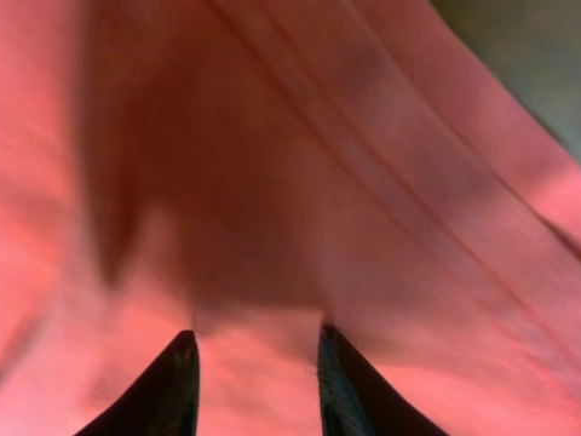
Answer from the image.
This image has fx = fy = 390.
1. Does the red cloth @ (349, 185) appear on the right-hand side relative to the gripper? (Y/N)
Y
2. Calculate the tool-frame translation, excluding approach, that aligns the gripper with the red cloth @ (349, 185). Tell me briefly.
Move 2.0 cm to the right and 4.2 cm up.
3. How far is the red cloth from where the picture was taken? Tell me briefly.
8.4 cm from the camera.
